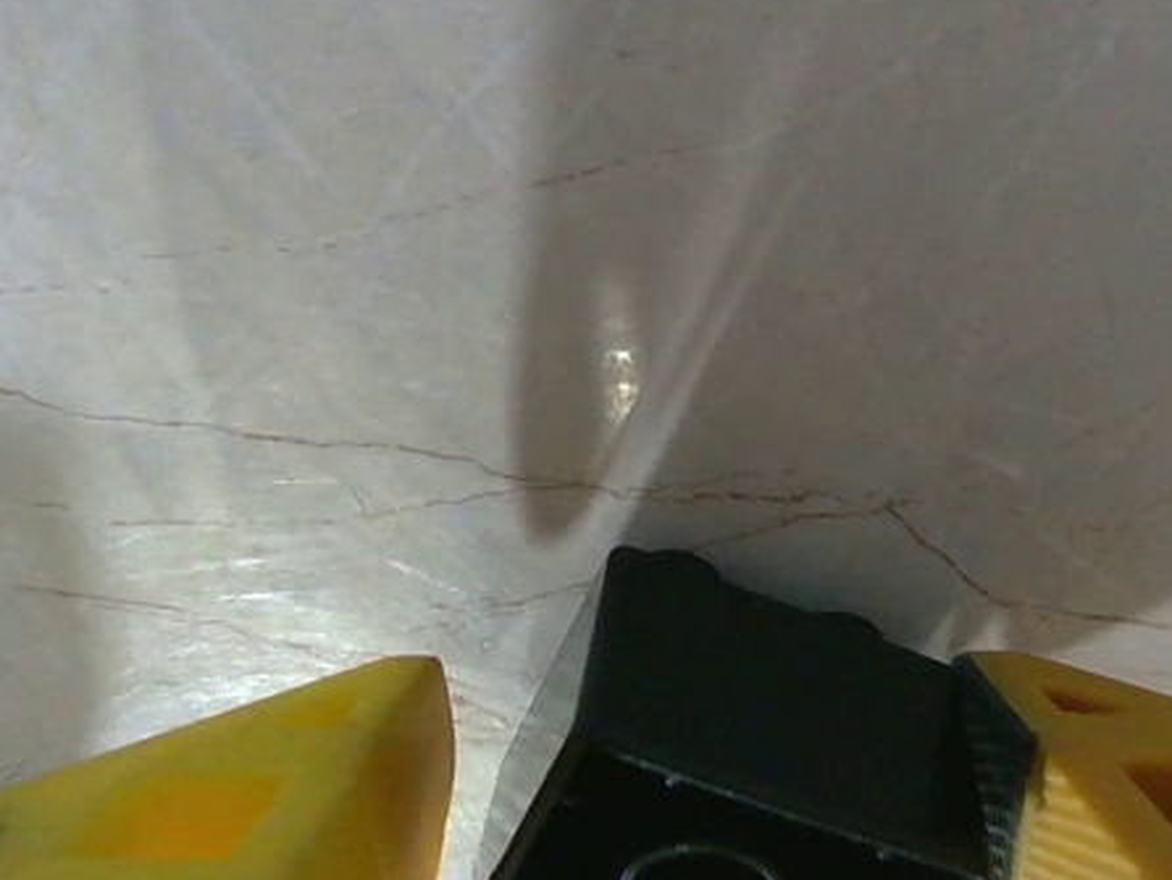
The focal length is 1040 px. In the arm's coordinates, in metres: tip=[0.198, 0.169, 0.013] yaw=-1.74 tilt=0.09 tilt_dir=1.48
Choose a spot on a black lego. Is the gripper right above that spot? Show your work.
Black lego: at (773, 715)
Where the gripper would land: (698, 710)
Offset right in the picture ≈ 0.007 m
Offset up in the picture ≈ 0.014 m
Picture right, in the arm's axes = (cos(yaw), sin(yaw)) = (cos(-1.74), sin(-1.74)) = (-0.168, -0.986)
Picture up, in the arm's axes = (-sin(yaw), cos(yaw)) = (0.986, -0.168)
Move = offset right × picture right + offset up × picture up = 0.007 × (-0.168, -0.986) + 0.014 × (0.986, -0.168) = (0.013, -0.009) m
Target = tip + move = (0.198, 0.169) + (0.013, -0.009) = (0.211, 0.160) m
Distance to move = √(0.013² + (-0.009)²) = 0.016 m
Lined up (within 0.02 m)? 0.016 < 0.02, so yes
